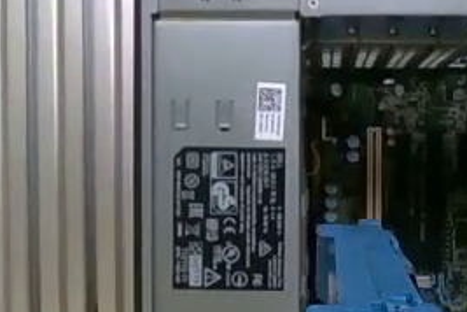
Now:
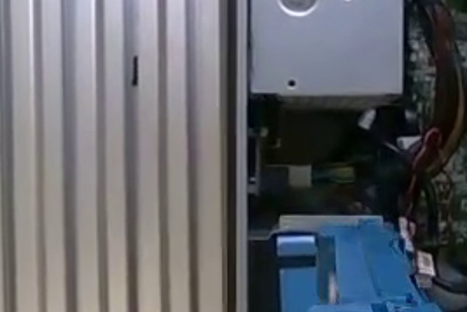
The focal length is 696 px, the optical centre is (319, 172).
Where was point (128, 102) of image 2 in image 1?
out of view
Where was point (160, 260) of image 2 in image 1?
out of view
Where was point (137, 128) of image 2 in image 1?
out of view
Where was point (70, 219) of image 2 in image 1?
out of view
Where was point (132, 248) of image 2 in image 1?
out of view
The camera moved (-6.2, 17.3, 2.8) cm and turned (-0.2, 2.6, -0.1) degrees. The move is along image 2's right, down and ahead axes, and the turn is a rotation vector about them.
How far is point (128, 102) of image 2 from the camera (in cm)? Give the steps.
Match in image 1: out of view, so can't triangulate
Depth ~ 46.7 cm
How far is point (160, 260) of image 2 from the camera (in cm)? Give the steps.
Match in image 1: out of view, so can't triangulate
Depth ~ 47.0 cm
